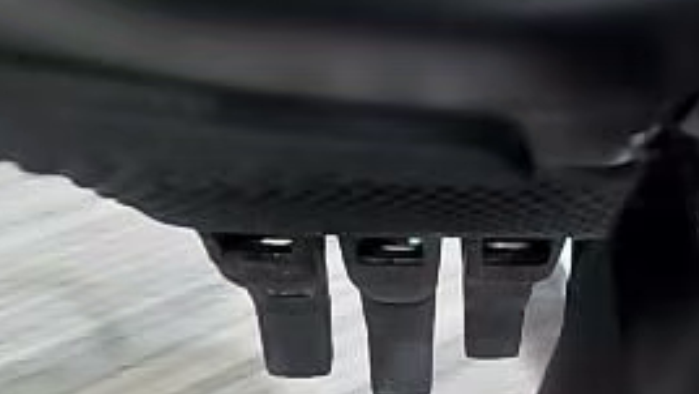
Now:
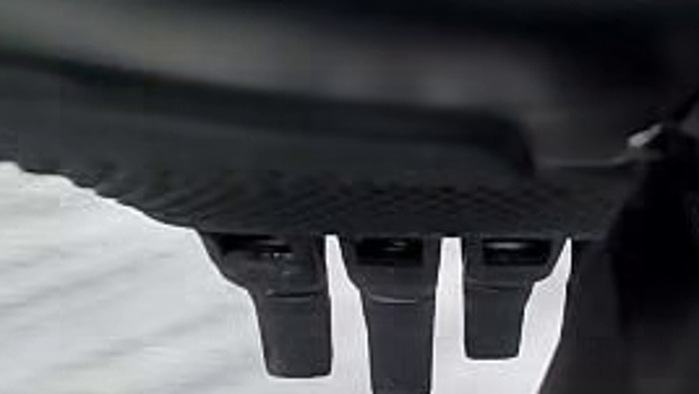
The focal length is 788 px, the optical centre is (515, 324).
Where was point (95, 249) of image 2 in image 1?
out of view
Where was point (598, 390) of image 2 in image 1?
on the gripper
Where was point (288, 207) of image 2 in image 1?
on the gripper
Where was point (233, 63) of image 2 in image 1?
on the gripper
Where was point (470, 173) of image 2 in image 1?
on the gripper
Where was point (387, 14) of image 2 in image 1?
on the gripper
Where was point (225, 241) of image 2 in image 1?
on the gripper
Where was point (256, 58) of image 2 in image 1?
on the gripper
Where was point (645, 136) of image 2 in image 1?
on the gripper
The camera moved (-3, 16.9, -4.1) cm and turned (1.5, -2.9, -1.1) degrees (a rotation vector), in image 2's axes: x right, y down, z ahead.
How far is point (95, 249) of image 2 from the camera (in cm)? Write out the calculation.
Match in image 1: out of view, so can't triangulate
Depth by eye ~ 57.3 cm
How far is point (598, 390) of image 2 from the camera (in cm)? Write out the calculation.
Match in image 1: it moves with the camera, so can't triangulate
Depth by eye ~ 9.0 cm
